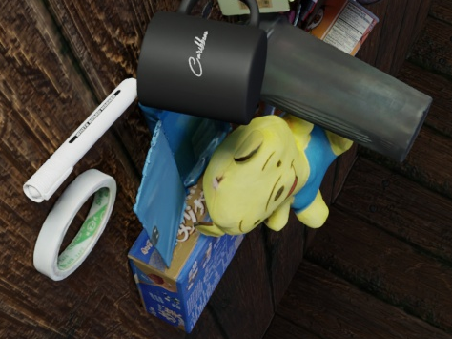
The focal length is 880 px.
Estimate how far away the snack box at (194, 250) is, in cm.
103.6
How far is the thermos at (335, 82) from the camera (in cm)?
87.9
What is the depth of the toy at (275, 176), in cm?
93.8
